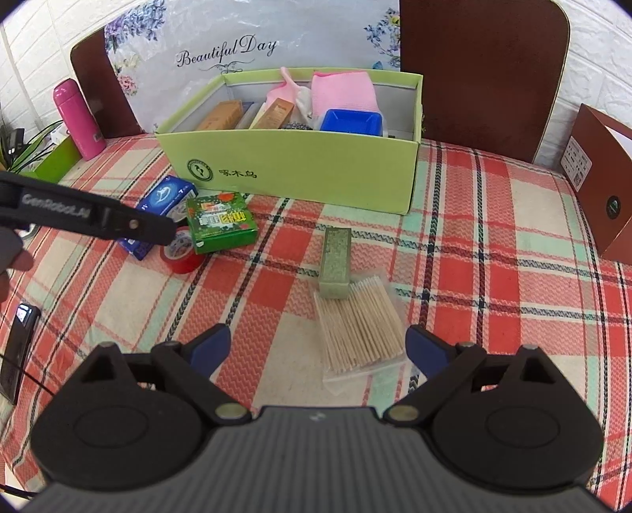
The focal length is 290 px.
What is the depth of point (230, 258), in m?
0.272
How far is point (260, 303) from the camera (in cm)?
24.3
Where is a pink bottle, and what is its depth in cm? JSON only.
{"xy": [84, 130], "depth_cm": 43.1}
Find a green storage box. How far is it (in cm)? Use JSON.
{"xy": [350, 170], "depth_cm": 24.9}
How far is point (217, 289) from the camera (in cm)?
25.5
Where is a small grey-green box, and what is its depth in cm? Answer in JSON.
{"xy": [334, 276], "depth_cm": 22.2}
